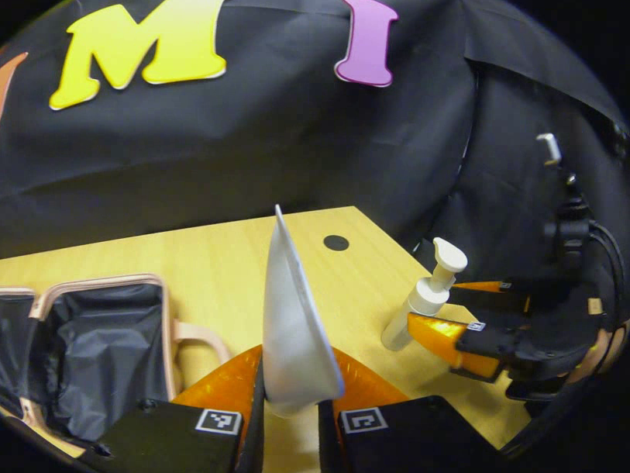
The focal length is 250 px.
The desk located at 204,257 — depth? 40.3 cm.
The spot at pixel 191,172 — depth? 39.1 cm.
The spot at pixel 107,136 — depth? 27.0 cm.
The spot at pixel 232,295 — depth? 34.5 cm.
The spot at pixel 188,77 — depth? 28.3 cm.
